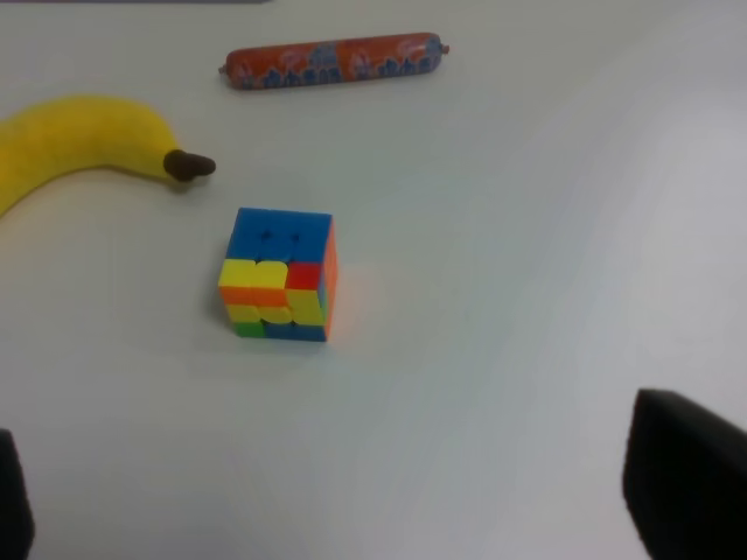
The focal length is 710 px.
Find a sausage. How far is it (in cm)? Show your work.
Location: (334, 58)
Endpoints: (219, 72), (447, 52)
Size in pixels = sqrt((447 - 219)^2 + (72 - 52)^2) = 229 px
Real size ≈ 20.3 cm
Distance = focal length * real size / size in pixels = 710 * 20.3 / 229 = 62.9 cm
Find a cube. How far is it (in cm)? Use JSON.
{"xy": [281, 275], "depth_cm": 39.9}
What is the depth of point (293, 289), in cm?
39.3
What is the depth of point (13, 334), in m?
0.453
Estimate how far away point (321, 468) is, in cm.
39.1
